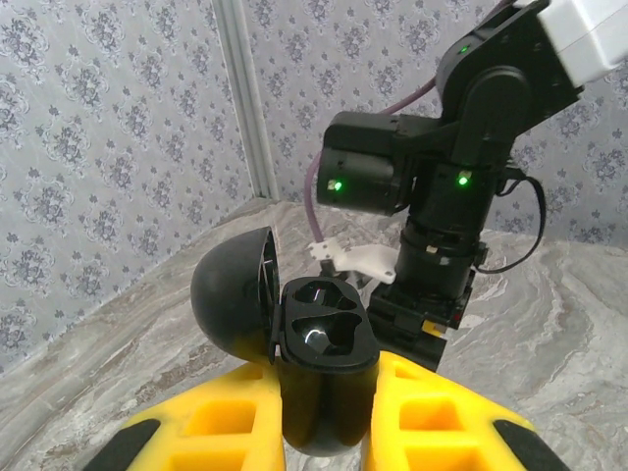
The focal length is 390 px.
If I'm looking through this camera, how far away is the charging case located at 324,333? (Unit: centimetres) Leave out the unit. 8.5
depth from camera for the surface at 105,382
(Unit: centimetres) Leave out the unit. 45.2
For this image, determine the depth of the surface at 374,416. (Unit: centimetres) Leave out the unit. 6.3
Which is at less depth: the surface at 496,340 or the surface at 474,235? surface at 474,235
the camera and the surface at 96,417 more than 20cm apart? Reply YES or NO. YES
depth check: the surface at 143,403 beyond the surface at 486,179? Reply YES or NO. YES
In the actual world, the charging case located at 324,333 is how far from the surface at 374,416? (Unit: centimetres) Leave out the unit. 2.5
